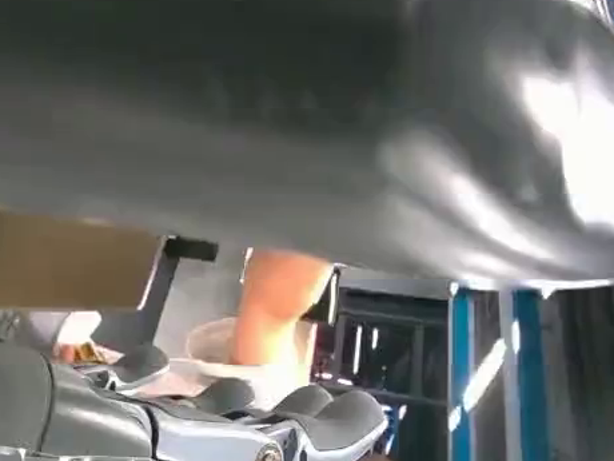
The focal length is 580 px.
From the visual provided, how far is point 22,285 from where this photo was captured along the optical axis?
49.4cm

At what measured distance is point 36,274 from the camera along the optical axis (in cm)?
49.8

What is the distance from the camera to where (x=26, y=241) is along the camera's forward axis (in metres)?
0.531

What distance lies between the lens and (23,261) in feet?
1.689
